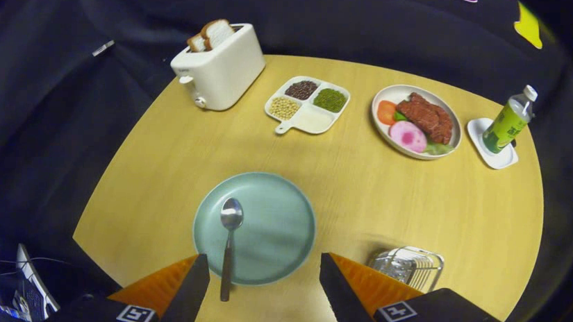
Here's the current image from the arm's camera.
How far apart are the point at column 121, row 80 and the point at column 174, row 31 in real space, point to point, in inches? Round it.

14 inches.

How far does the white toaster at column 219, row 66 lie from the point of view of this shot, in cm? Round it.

43 centimeters.

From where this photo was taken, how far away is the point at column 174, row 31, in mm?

628 millimeters.

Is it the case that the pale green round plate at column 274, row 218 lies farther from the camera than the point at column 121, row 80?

No.

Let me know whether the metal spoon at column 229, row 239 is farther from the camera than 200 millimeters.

Yes.

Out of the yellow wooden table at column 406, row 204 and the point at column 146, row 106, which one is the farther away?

The point at column 146, row 106.

